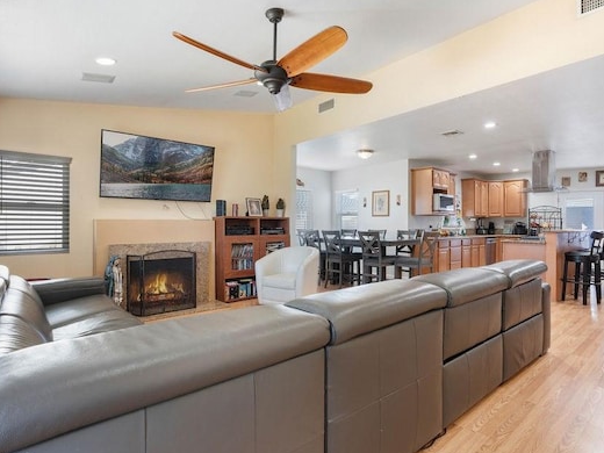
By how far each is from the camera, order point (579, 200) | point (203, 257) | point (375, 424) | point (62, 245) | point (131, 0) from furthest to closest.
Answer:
point (579, 200) > point (203, 257) > point (62, 245) > point (131, 0) > point (375, 424)

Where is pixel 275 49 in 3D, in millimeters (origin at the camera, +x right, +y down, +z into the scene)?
(-212, -1458, 3088)

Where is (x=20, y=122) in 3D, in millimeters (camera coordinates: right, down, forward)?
(-3062, -1134, 4191)

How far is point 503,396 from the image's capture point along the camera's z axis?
2.41 metres

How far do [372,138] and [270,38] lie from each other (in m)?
2.57

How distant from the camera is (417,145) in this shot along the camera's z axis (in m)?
5.97

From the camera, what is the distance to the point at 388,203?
790 centimetres

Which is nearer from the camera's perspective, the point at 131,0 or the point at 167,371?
the point at 167,371

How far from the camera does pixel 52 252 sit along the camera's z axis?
4385 mm

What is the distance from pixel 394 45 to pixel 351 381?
10.5 ft

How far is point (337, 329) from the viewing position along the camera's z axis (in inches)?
52.0

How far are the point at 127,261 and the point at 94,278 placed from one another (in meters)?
1.17

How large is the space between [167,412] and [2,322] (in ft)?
4.39

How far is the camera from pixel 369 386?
1.45 m

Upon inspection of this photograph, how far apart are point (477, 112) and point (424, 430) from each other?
11.2 ft

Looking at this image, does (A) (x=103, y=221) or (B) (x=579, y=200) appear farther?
(B) (x=579, y=200)

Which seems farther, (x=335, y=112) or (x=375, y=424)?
(x=335, y=112)

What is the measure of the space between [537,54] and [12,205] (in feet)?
17.3

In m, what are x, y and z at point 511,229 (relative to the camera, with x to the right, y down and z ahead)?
(5.20, 0.07, 9.12)

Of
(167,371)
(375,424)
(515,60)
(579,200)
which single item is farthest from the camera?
(579,200)

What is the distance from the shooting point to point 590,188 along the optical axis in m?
8.29

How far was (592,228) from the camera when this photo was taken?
326 inches

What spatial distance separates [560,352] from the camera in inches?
126
